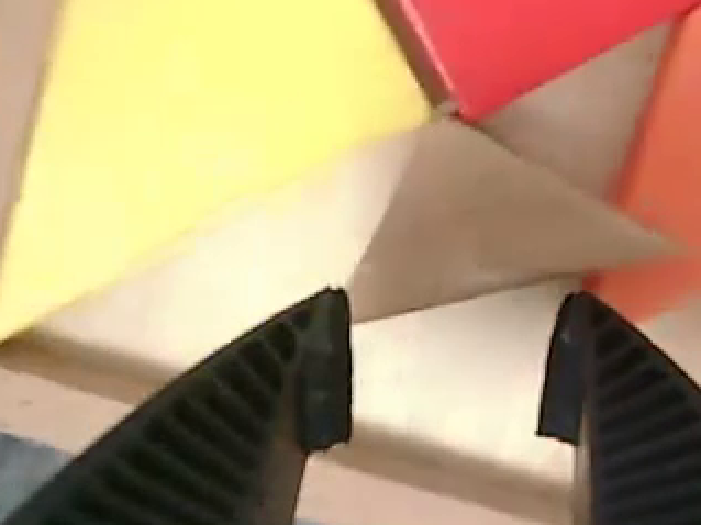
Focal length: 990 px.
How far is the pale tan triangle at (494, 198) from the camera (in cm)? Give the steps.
Actual span ≈ 2.0 cm
Endpoints: (480, 133), (513, 285)
Span in the image = √((513 - 480)² + (285 - 133)²) = 156 px
Distance from the camera = focal length · actual span / span in the image = 990 · 2.0 / 156 = 12.7 cm
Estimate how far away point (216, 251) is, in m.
0.141
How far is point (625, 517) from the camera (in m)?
0.090
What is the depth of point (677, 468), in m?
0.096
